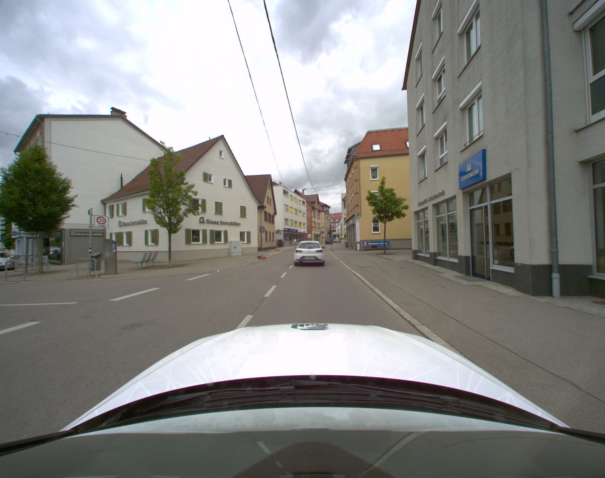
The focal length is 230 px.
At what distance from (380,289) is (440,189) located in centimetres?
630

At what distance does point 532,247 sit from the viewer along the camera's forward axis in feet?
17.4

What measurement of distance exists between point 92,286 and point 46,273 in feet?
28.0

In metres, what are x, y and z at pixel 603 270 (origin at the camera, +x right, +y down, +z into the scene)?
(6.54, 0.72, 4.99)

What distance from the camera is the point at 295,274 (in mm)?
9918

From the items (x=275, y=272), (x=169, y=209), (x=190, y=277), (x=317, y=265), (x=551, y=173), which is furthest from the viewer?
(x=169, y=209)

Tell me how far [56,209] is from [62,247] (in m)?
9.56

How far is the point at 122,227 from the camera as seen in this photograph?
19296 mm

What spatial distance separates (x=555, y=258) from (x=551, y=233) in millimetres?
627

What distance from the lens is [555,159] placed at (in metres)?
5.26

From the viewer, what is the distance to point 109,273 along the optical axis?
10752mm

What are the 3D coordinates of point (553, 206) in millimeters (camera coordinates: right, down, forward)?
(5603, -702, 5150)

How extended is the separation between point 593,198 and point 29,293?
16080mm

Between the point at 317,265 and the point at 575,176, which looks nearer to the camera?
the point at 575,176

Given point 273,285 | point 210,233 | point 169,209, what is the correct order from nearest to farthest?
1. point 273,285
2. point 169,209
3. point 210,233

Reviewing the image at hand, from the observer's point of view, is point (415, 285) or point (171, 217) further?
point (171, 217)

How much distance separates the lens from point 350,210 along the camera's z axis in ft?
105

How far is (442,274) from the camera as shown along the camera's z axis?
8358 mm

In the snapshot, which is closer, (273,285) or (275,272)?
(273,285)

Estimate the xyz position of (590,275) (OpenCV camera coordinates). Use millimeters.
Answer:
(6271, 837, 5010)

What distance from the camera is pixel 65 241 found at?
1882 centimetres

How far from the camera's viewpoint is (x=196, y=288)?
725 centimetres

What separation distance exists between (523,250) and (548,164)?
1.98m
